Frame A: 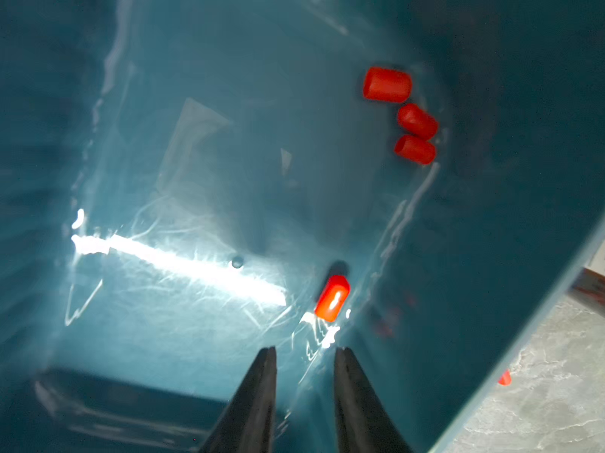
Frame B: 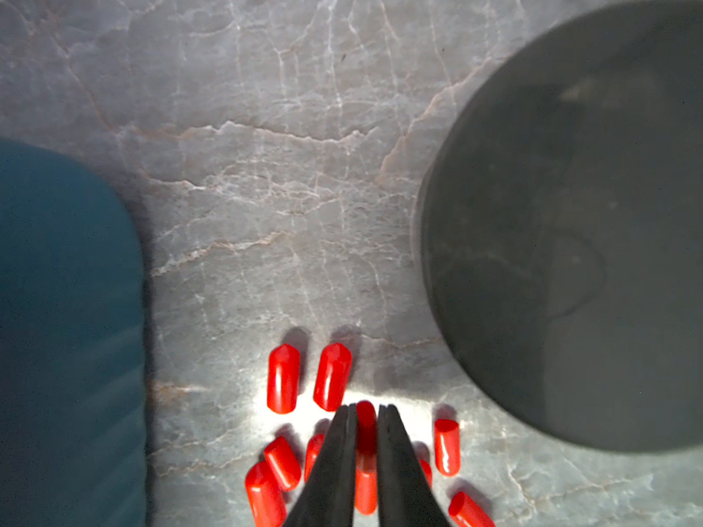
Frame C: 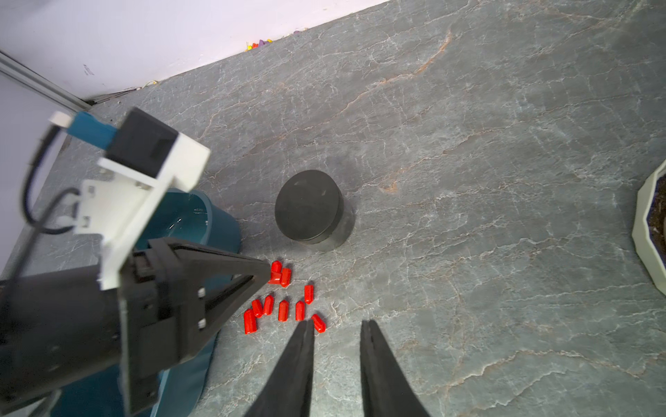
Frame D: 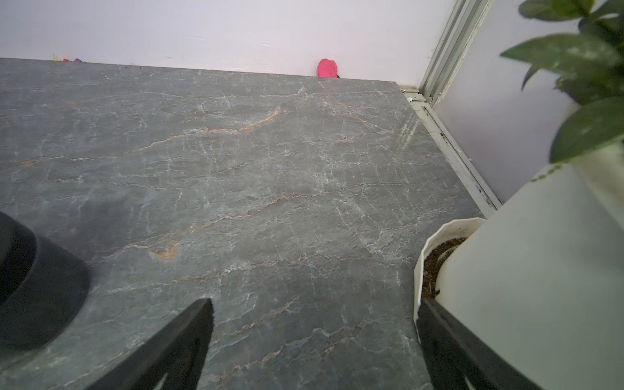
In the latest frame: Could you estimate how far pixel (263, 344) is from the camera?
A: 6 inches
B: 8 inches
A
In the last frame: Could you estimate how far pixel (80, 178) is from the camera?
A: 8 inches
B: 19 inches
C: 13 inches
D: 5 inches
A
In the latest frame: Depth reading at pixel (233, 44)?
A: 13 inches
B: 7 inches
A
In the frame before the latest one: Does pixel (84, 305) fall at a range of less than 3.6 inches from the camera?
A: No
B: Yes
A
